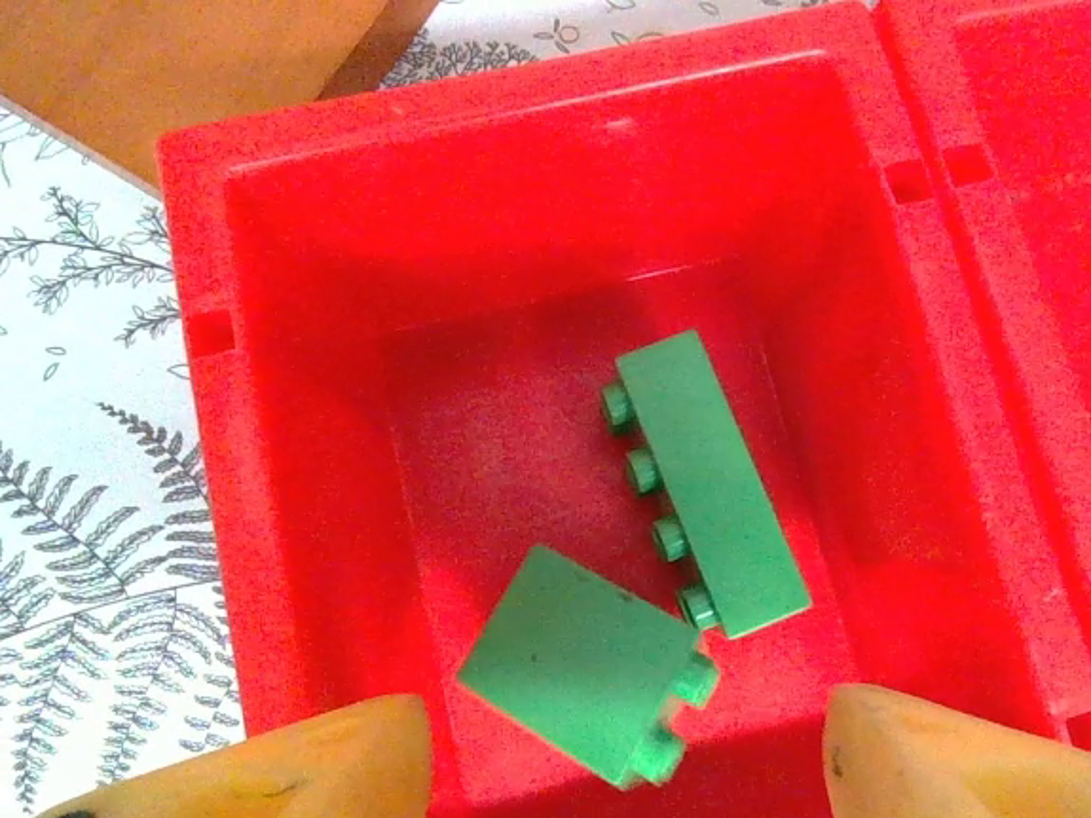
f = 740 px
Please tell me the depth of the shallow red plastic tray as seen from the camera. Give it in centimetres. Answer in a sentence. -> The shallow red plastic tray sits about 11.7 centimeters away.
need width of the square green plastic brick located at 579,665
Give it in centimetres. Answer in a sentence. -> I'd say 4.0 centimeters.
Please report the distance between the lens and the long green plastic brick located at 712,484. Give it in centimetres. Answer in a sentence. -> It's 15.4 centimeters away.
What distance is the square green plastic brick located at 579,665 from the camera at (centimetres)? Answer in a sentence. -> I'd estimate 14.6 centimeters.
